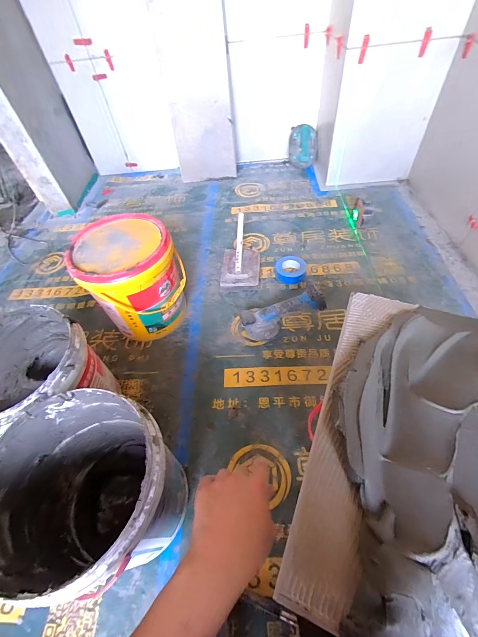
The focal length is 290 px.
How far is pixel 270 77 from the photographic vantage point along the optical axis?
1538 mm

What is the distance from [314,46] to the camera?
144.6 cm

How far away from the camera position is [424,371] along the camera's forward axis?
1.738 ft

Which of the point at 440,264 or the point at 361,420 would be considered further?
the point at 440,264

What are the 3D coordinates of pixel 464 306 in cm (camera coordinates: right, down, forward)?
(82.2, -4.4, 105.7)

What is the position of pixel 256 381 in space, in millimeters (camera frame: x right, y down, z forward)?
(57, 203, 934)

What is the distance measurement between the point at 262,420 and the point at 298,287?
564 millimetres

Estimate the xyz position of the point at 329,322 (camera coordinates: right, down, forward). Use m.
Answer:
(0.327, 0.014, 1.042)

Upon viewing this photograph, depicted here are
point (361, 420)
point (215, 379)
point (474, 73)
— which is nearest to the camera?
point (361, 420)

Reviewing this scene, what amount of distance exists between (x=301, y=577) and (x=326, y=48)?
6.553ft

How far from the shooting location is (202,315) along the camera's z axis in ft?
3.611

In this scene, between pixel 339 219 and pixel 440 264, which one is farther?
pixel 339 219

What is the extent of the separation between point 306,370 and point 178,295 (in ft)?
1.651

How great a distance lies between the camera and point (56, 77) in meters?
1.546

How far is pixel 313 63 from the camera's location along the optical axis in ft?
4.937

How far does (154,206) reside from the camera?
1.625 m

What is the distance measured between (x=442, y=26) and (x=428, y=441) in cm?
151.3

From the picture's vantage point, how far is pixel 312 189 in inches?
63.04

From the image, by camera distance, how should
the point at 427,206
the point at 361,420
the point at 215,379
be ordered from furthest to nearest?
1. the point at 427,206
2. the point at 215,379
3. the point at 361,420

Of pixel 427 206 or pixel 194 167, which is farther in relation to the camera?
pixel 194 167

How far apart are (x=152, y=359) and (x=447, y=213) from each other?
1.372 m

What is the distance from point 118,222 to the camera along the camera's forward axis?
996mm

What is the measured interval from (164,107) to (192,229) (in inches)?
29.72
